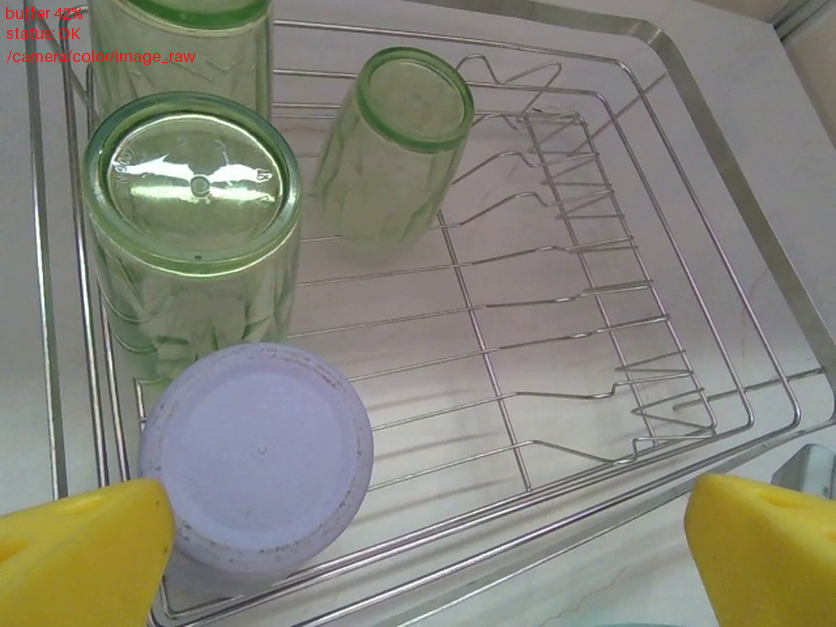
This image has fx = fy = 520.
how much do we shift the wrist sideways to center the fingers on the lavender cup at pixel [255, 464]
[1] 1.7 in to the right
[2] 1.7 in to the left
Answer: 2
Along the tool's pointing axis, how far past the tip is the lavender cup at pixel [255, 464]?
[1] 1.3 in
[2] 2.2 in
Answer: 1
